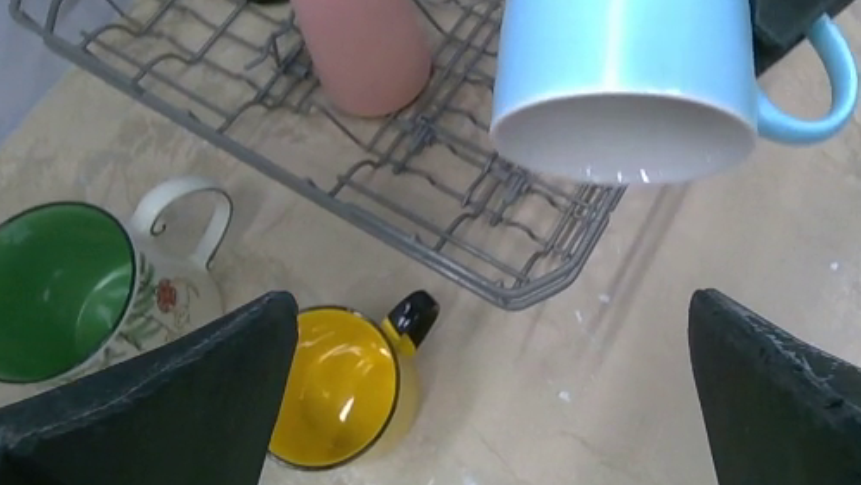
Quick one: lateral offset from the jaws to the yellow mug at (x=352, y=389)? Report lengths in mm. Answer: Left: 108mm
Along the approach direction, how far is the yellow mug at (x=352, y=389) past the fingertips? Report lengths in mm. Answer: 125mm
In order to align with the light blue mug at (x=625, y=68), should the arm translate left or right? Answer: Right
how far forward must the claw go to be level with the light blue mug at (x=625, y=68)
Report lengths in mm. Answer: 62mm
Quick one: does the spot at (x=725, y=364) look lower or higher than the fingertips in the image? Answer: Lower
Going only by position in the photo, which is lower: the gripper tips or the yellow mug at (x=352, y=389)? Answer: The yellow mug at (x=352, y=389)
